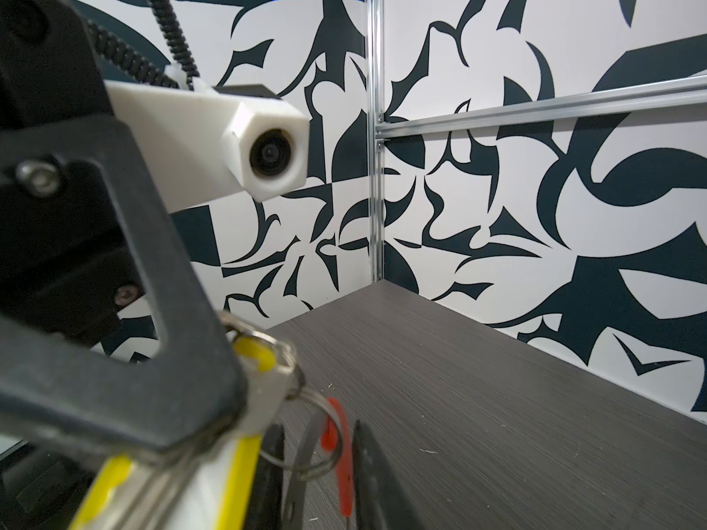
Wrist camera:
More than 100 centimeters between the camera and the point at (560, 304)?
nope

When you look at this photo, can you tell me which of the two, the point at (230, 26) or the point at (129, 188), is positioned farther away from the camera that took it?
the point at (230, 26)

Tell me if the point at (390, 149) is beyond 50 centimeters from the camera.
yep

Is the camera more than 200 centimeters away from the point at (331, 248)?
nope

What's the as-the-crow-flies distance from the point at (230, 26) to the point at (644, 327)?
88.6 centimeters

hey which is further back, the point at (644, 327) or the point at (438, 294)
the point at (438, 294)

What is the Euclidean distance between the point at (438, 294) and the point at (390, 149)?
39.6 centimeters

